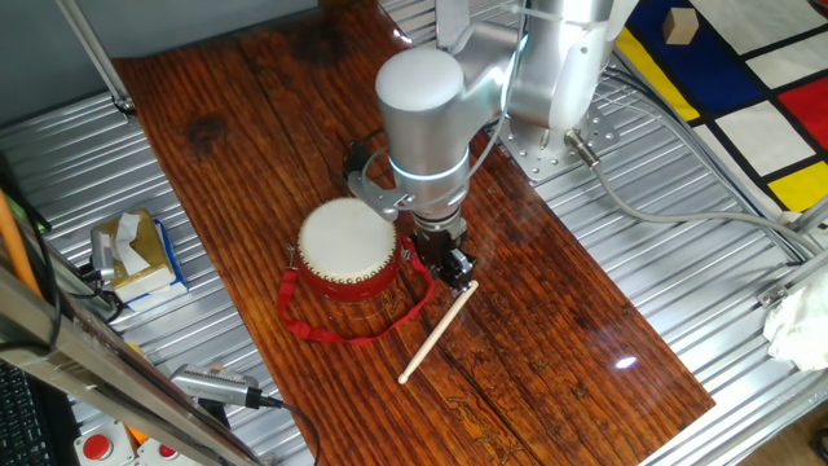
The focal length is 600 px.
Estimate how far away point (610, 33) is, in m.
0.953
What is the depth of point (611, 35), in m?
0.964
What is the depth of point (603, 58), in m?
1.014
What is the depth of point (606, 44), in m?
0.980
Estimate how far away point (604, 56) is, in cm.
100.9
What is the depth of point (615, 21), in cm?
92.4
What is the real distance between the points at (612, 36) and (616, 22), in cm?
4.2
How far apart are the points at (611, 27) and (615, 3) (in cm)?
6.3
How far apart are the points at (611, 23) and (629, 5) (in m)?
0.036
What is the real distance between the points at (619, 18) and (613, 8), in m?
0.043
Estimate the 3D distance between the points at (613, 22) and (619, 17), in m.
0.010
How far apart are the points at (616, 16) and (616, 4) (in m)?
0.031
